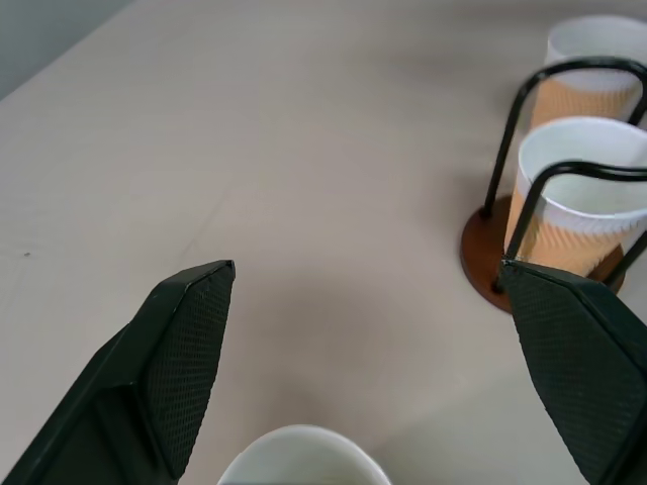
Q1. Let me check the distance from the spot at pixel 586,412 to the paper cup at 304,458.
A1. around 130 mm

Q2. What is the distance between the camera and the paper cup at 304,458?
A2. around 170 mm

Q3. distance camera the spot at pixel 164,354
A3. around 64 mm

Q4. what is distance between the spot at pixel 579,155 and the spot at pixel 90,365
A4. around 263 mm

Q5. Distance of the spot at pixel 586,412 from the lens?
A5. around 69 mm

